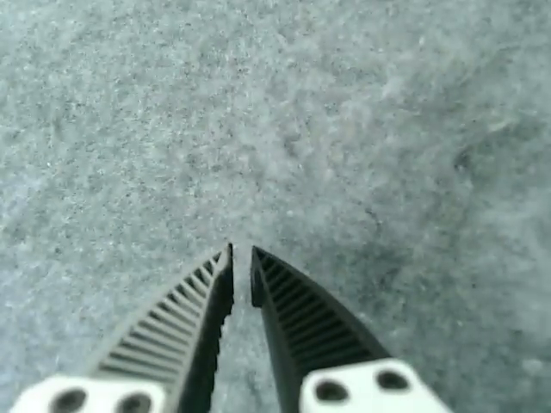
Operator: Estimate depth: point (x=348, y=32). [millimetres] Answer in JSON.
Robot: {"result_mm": 175}
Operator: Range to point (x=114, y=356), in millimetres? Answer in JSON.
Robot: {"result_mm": 86}
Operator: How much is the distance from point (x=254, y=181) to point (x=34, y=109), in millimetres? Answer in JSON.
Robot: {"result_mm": 119}
